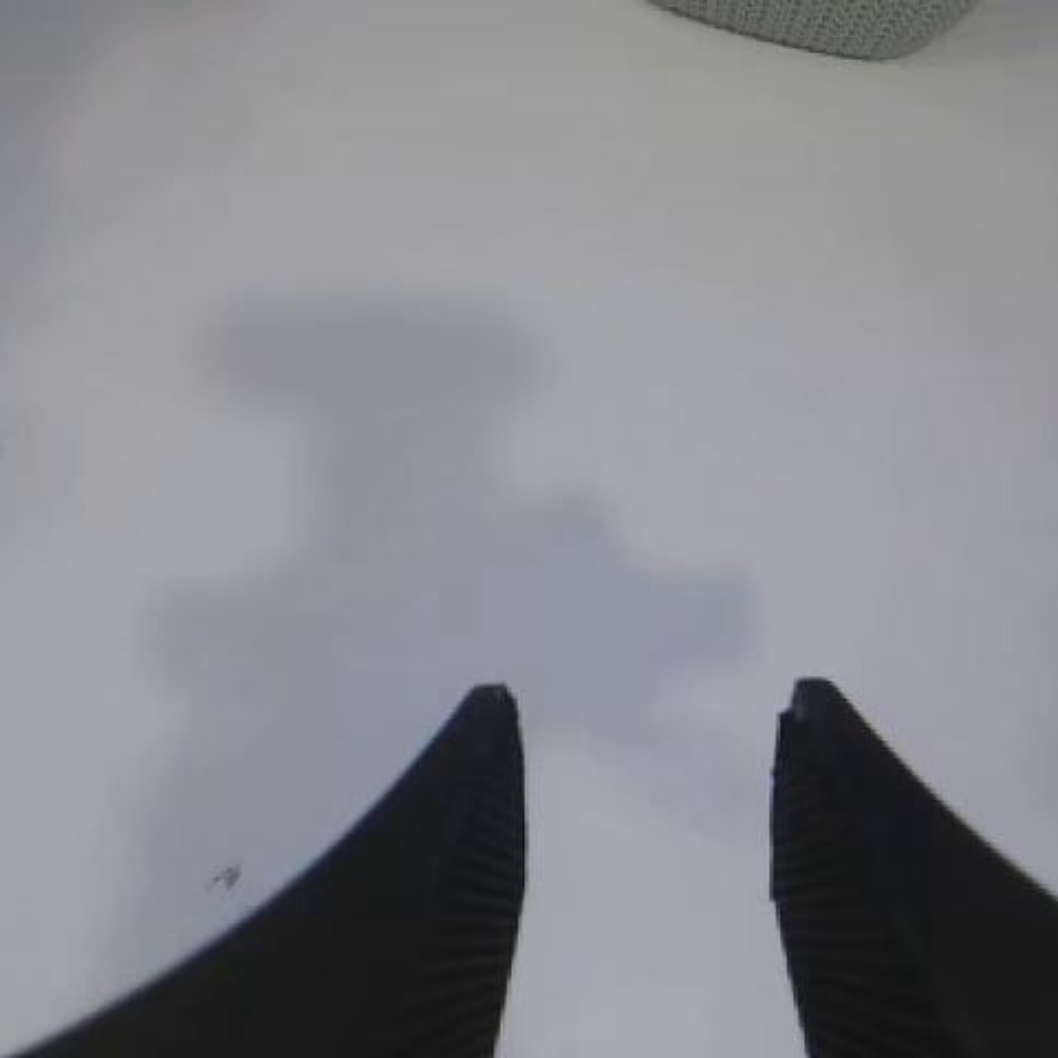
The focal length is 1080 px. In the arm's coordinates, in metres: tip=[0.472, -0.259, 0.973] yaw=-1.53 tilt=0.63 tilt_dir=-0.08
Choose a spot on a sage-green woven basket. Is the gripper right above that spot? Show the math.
Sage-green woven basket: pixel (878, 42)
Going straight down, the gripper lands at: (573, 711)
Gap right in the image ≈ 0.104 m
Gap up in the image ≈ 0.221 m
Image right, in the arm's axes = (cos(yaw), sin(yaw)) = (cos(-1.53), sin(-1.53)) = (0.041, -0.999)
Image up, in the arm's axes = (-sin(yaw), cos(yaw)) = (0.999, 0.041)
Move = gap right * image right + gap up * image up = 0.104 * (0.041, -0.999) + 0.221 * (0.999, 0.041) = (0.225, -0.095) m
New position = tip + move = (0.472, -0.259) + (0.225, -0.095) = (0.697, -0.354) m
Distance to move = sqrt(0.225^2 + (-0.095)^2) = 0.244 m
Lined up (within 0.02 m)? 0.244 >= 0.02, so no
